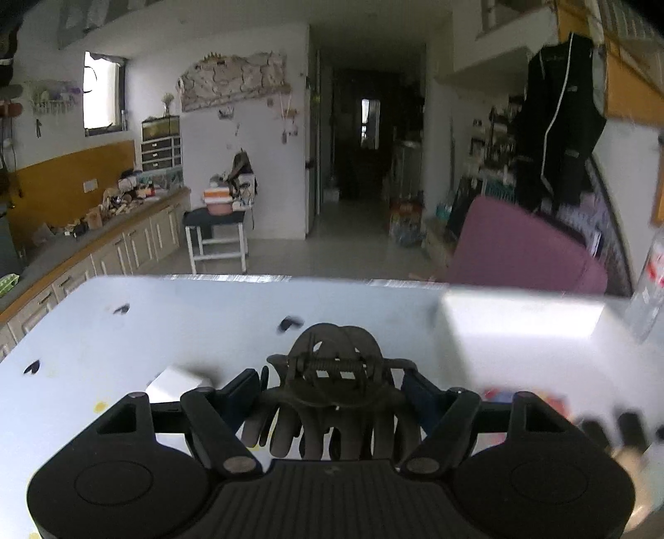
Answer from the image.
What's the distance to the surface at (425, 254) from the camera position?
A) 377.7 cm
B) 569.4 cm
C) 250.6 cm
C)
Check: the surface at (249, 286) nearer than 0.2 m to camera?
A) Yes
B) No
B)
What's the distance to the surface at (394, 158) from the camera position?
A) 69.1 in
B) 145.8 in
B)
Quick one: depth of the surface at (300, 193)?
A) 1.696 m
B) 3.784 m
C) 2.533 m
C)
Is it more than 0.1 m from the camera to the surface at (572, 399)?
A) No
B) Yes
B)
